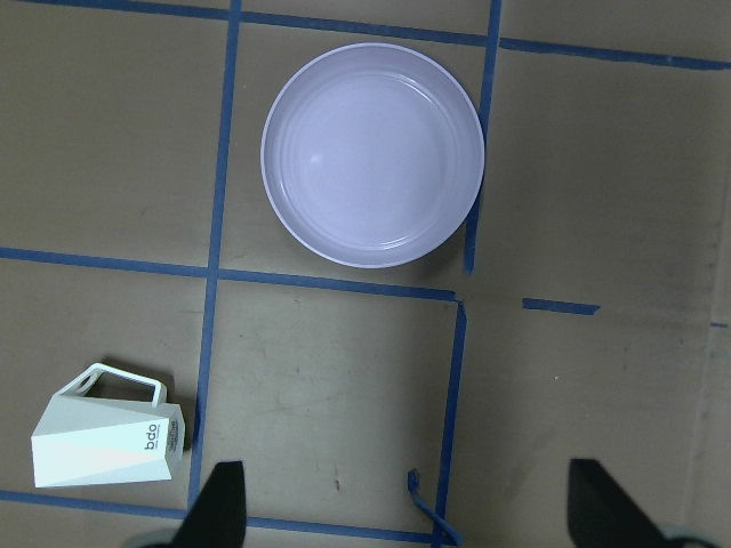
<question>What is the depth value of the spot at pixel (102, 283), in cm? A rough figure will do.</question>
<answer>50 centimeters</answer>
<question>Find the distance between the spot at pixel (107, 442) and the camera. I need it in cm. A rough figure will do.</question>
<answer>44 centimeters</answer>
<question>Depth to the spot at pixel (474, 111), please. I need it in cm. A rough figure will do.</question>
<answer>47 centimeters</answer>
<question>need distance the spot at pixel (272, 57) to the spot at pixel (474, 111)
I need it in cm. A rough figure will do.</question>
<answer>19 centimeters</answer>
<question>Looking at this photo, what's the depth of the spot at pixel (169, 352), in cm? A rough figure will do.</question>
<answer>51 centimeters</answer>
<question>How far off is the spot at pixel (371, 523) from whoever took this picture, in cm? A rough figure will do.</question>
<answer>52 centimeters</answer>
